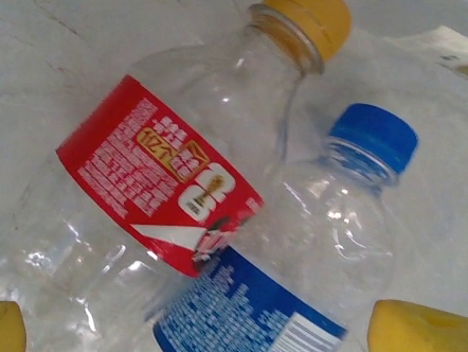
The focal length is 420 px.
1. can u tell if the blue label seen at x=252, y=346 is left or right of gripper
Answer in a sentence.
It's right for the blue label seen at x=252, y=346.
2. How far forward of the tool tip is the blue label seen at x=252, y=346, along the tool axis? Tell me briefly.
2.1cm forward.
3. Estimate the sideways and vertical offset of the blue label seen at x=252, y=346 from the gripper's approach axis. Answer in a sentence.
It's 1.7cm right and 3.2cm down in the gripper's frame.
